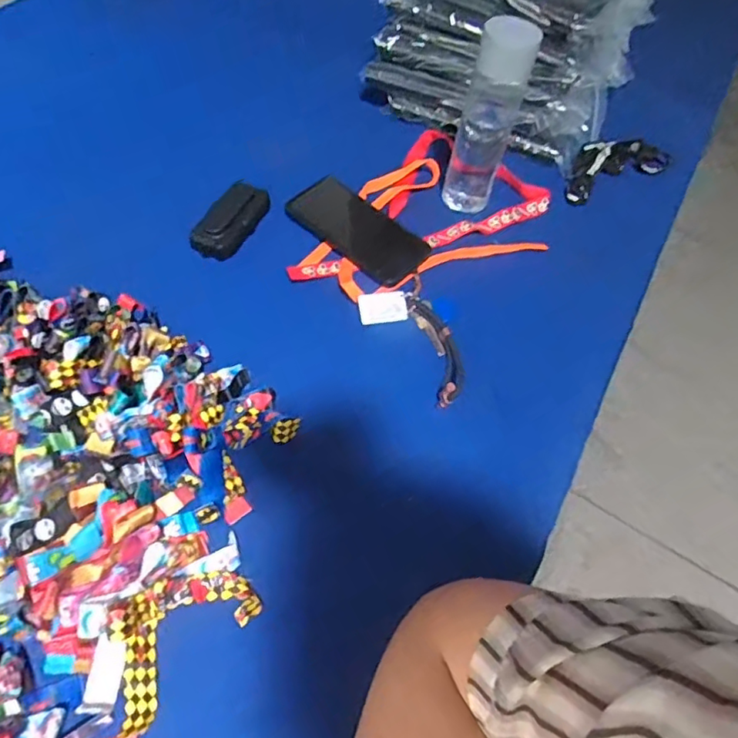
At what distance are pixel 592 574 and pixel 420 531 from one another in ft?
2.929

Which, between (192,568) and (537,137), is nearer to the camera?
(192,568)

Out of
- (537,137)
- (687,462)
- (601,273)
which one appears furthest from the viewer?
(687,462)

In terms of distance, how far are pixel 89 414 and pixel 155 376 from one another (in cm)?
6.2

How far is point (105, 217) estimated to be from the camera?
763mm

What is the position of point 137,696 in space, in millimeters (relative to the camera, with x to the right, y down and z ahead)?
(-155, 219, 373)

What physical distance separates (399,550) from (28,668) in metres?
0.279

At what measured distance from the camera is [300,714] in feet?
1.381

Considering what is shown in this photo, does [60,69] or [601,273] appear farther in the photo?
[60,69]

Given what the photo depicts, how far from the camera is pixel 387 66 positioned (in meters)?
0.733

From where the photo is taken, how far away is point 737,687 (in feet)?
0.607

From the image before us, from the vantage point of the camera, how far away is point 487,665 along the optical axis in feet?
1.015

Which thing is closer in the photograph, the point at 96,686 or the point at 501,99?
the point at 96,686

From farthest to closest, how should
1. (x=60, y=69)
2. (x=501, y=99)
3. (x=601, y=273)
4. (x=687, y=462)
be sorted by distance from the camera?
(x=687, y=462)
(x=60, y=69)
(x=601, y=273)
(x=501, y=99)

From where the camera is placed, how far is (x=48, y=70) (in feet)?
2.690

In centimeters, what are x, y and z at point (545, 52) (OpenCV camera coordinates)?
(21.2, -37.9, 66.7)

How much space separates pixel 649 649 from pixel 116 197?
79.3cm

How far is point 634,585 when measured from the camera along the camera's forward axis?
1187 mm

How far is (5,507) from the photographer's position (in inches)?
16.27

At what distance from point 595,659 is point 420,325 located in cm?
37.6

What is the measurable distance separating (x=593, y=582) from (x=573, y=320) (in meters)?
0.807

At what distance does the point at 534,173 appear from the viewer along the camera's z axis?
0.710 metres

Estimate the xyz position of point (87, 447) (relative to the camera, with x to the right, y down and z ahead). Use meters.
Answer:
(-0.229, 0.064, 0.454)
